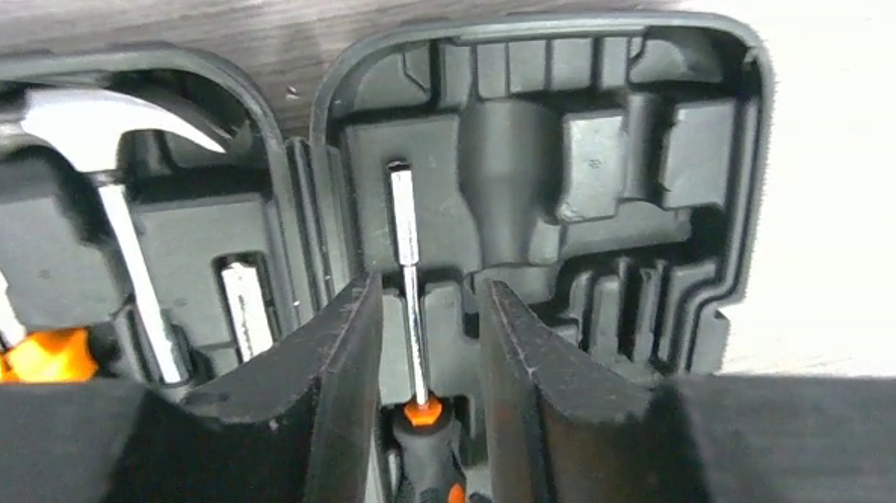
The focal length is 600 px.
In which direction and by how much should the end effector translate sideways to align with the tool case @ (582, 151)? Right by 4.7 cm.
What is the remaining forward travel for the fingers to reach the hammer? 3.9 cm.
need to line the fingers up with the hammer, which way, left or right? Left.
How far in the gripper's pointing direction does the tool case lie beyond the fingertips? 5.3 cm.
